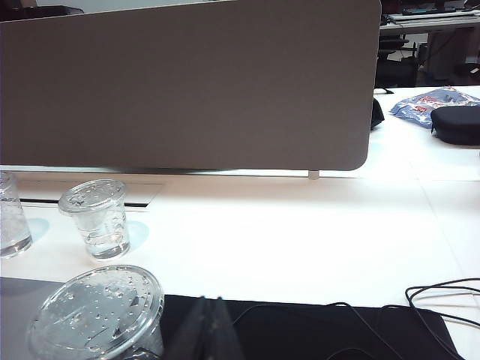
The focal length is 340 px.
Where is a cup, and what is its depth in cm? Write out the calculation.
Location: (94, 202)
Opposite edges: (91, 180), (96, 259)
Size in pixels = √((96 - 91)² + (259 - 180)²) = 79 px
Actual size ≈ 12.4 cm
Distance = focal length × actual size / size in pixels = 340 × 12.4 / 79 = 53.4 cm
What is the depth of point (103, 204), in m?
0.488
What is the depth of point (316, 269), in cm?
48.7
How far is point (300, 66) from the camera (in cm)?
60.7
